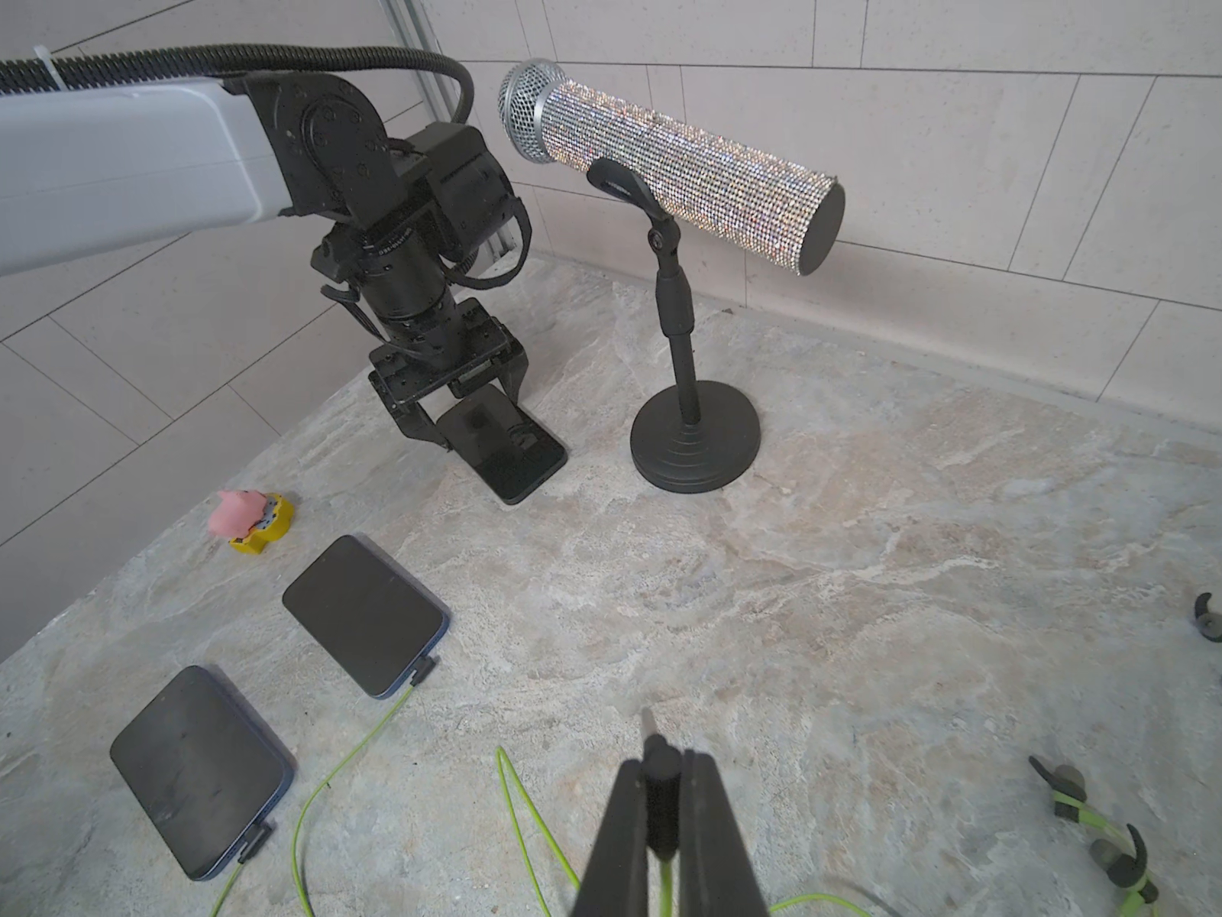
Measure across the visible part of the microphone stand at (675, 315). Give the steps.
Real span ≈ 20.7 cm
Edges: (657, 202), (704, 491)
Apparent span = √((704 - 657)² + (491 - 202)²) = 293 px
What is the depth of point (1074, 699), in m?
0.299
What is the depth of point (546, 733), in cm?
33.9
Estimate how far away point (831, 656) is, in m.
0.336
